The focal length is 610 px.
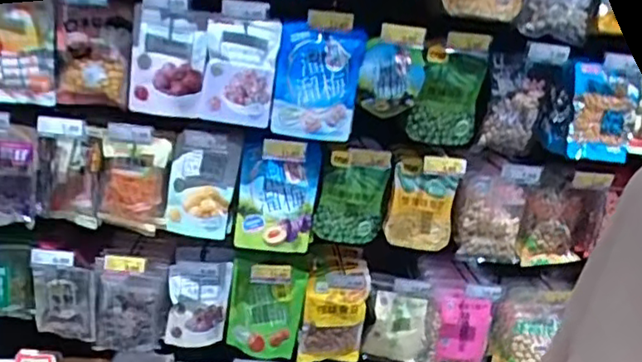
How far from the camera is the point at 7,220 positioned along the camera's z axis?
4.738ft

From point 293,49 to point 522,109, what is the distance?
1.988ft

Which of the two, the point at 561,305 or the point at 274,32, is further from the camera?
the point at 561,305

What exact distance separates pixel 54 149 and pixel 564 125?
4.115 feet

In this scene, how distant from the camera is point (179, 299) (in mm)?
1612

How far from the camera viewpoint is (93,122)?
1.409 m

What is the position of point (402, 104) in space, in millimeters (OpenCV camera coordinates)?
(195, -183, 1449)

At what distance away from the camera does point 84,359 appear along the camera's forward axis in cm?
176.4

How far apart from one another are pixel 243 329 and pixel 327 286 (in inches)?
10.23

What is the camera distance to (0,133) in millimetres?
1313

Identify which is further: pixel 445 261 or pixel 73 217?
pixel 445 261

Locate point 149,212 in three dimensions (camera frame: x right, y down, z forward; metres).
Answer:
(-0.412, 0.075, 1.461)

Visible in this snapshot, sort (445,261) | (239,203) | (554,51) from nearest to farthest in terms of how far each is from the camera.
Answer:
(554,51)
(239,203)
(445,261)

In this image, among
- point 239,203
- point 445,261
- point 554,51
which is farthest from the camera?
point 445,261

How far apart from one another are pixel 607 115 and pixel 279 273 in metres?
0.895

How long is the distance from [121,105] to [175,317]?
0.574 m

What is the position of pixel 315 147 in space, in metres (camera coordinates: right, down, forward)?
(-0.013, -0.082, 1.482)

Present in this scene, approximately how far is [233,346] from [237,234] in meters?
0.398

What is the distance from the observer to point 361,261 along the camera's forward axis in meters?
1.708

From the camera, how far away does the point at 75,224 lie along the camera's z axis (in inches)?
60.00

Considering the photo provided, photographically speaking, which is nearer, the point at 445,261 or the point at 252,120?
the point at 252,120

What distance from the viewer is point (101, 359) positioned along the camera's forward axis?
5.816 feet

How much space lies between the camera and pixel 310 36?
1.390 meters
